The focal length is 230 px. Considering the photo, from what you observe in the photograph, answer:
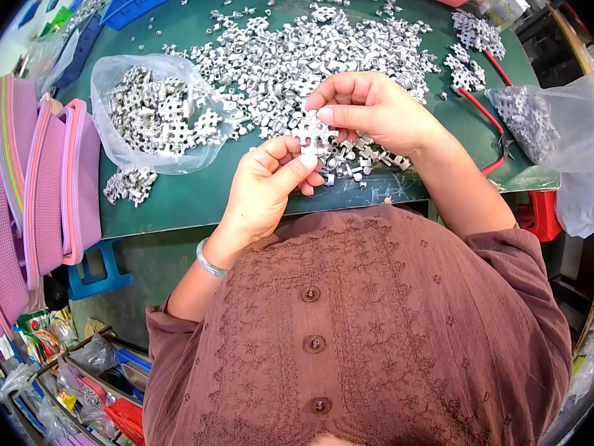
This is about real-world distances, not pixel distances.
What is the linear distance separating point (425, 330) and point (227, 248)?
188 millimetres

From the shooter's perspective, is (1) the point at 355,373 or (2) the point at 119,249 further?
(2) the point at 119,249

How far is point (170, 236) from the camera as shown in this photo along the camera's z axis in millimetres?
1044

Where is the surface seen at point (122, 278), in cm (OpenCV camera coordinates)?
(-106.5, 34.1, 106.1)

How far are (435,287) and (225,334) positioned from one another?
0.157 meters

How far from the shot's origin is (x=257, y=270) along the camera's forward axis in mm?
181

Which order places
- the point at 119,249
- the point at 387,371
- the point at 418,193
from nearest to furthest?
1. the point at 387,371
2. the point at 418,193
3. the point at 119,249

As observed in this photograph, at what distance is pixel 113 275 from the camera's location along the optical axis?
0.985 meters

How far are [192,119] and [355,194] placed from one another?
25.3cm

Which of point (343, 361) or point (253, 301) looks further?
point (253, 301)

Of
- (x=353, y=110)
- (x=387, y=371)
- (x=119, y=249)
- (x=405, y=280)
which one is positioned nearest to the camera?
(x=387, y=371)

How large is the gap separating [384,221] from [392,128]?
81 millimetres

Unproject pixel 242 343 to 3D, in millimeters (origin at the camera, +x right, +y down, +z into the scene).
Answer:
(-38, 84, 141)

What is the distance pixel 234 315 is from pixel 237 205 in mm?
97

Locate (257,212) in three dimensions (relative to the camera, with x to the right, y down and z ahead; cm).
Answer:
(-3.5, -0.9, 19.8)

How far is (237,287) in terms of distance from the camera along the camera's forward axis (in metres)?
0.175

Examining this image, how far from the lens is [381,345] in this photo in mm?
126

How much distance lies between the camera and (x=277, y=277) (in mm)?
171

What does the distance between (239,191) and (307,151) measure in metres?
0.074

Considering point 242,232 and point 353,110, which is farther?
point 242,232

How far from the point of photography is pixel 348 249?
0.178 meters

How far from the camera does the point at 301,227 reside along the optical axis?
0.910ft

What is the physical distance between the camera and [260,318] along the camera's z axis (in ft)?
0.494
